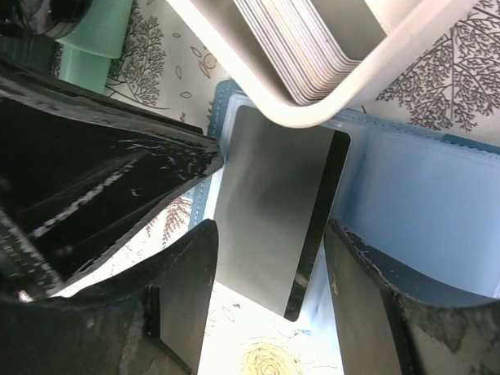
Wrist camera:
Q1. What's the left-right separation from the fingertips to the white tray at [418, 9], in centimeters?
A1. Right 3.4 centimeters.

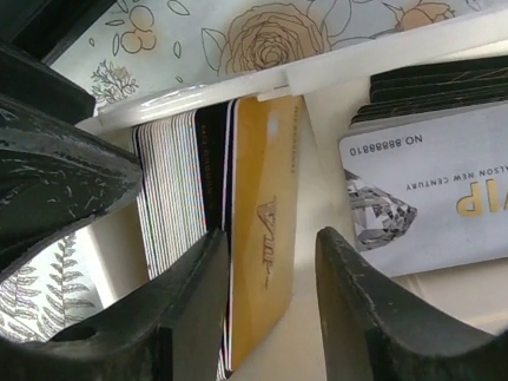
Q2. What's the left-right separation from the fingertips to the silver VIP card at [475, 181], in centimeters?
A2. Right 7.0 centimeters.

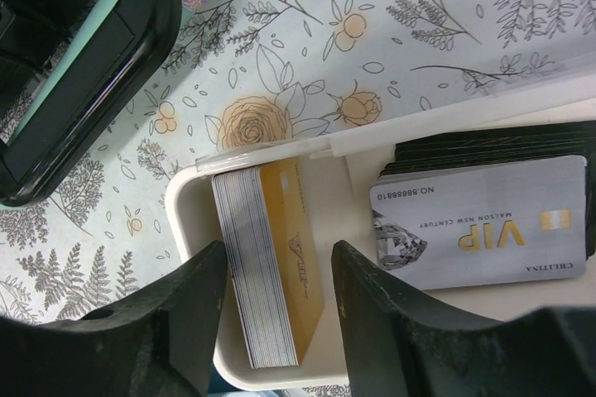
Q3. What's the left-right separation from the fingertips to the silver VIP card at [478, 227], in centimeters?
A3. Right 8.9 centimeters.

